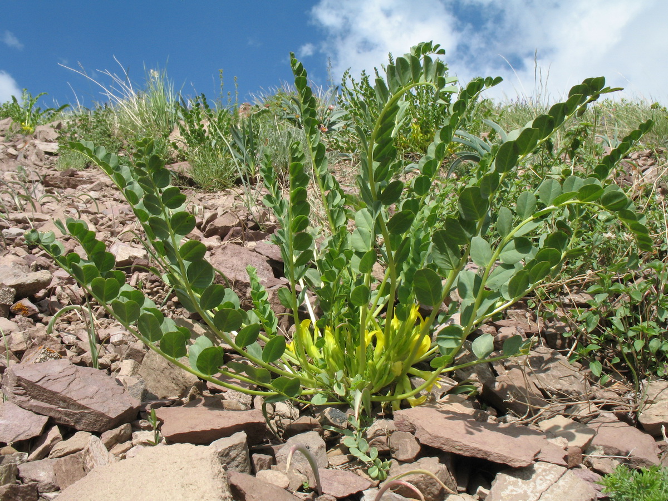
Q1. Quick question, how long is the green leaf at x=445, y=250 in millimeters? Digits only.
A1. 31

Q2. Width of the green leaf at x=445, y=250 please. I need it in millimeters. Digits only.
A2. 21

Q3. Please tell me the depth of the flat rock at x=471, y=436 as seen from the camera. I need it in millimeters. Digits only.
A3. 498

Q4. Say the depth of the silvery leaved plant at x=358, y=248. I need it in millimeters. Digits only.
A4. 504

